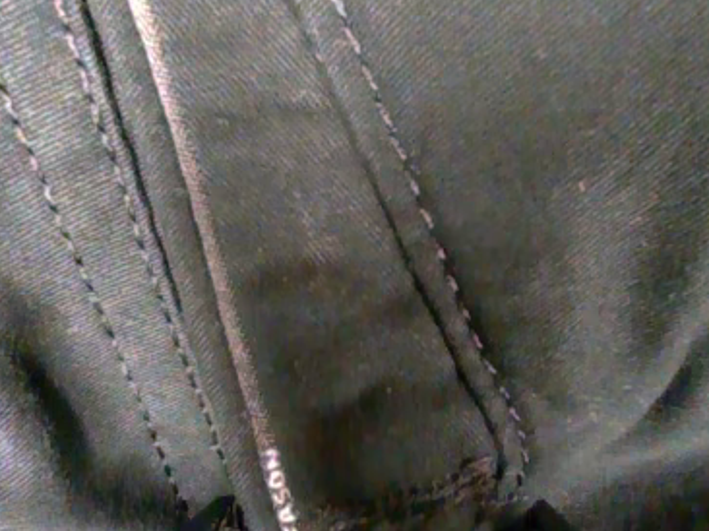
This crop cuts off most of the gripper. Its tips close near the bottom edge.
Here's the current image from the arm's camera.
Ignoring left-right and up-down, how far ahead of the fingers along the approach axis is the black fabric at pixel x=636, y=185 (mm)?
16 millimeters
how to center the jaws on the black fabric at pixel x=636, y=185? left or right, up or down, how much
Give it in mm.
right 37 millimeters and up 48 millimeters
